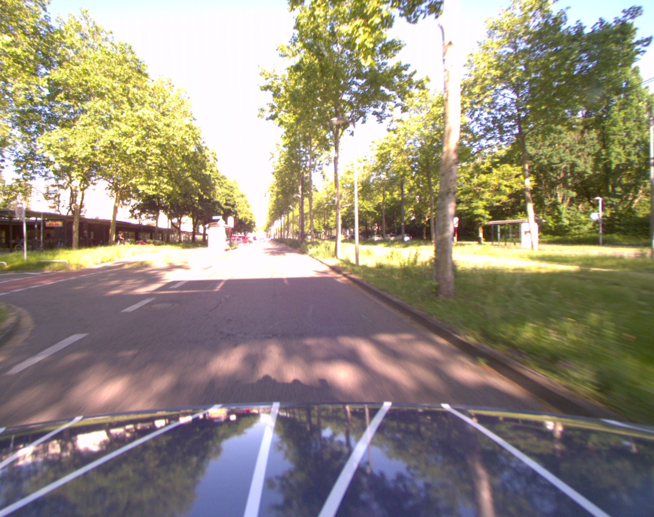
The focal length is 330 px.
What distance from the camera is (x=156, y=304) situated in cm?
764

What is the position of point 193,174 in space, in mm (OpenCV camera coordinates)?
(-14095, -8671, 31995)

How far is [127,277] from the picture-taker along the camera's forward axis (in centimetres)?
1240

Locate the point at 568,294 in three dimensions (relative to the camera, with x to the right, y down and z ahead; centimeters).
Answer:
(438, 64, 698)

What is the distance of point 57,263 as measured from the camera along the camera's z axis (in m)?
15.2

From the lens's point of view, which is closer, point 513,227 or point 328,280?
point 328,280

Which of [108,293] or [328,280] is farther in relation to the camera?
[328,280]

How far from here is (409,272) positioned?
10132 millimetres

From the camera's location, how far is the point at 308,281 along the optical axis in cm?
1123

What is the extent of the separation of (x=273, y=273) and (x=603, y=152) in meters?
40.8

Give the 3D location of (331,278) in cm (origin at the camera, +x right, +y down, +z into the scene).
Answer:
(4, 71, 1203)

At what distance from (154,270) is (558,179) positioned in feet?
142

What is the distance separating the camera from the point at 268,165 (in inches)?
1677

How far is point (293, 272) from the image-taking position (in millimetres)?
13989

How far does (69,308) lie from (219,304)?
3.64 meters

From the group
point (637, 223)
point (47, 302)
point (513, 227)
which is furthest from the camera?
point (513, 227)

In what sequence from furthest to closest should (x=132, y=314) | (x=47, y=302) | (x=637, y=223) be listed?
(x=637, y=223) → (x=47, y=302) → (x=132, y=314)

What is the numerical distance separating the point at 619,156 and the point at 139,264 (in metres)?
43.9

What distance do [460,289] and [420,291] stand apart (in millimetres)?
1028

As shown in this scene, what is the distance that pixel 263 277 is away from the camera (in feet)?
41.7

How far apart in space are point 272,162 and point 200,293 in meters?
36.4

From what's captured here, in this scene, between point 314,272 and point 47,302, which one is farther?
point 314,272

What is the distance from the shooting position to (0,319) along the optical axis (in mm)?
5507
